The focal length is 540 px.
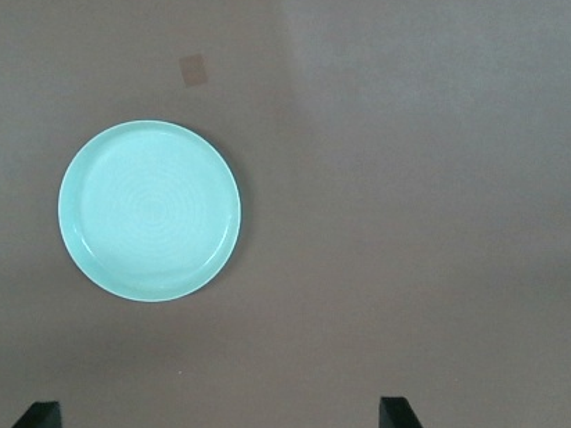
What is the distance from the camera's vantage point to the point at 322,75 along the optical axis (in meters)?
0.540

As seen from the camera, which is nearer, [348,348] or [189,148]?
[189,148]

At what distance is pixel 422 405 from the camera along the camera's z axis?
588 mm

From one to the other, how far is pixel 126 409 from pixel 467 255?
398 mm

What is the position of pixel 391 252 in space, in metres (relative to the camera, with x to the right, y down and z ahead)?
(0.109, 0.040, 0.565)

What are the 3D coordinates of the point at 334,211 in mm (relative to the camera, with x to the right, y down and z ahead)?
(50, -3, 558)

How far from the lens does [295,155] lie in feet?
1.802

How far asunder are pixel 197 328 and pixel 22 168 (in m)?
0.246

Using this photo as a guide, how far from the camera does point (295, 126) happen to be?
54.6 cm

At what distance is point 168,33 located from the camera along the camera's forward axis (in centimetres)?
52.8

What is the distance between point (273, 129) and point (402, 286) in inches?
8.32

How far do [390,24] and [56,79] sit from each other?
340mm

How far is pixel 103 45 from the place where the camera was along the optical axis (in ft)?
1.728

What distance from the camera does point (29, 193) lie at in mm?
541

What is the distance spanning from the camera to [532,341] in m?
0.584

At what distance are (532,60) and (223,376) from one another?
0.455 m

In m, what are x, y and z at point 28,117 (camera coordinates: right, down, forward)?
(-0.262, -0.099, 0.532)

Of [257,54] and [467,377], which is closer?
[257,54]

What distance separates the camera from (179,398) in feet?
1.887

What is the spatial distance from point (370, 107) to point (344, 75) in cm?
4.2

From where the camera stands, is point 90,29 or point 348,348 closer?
point 90,29
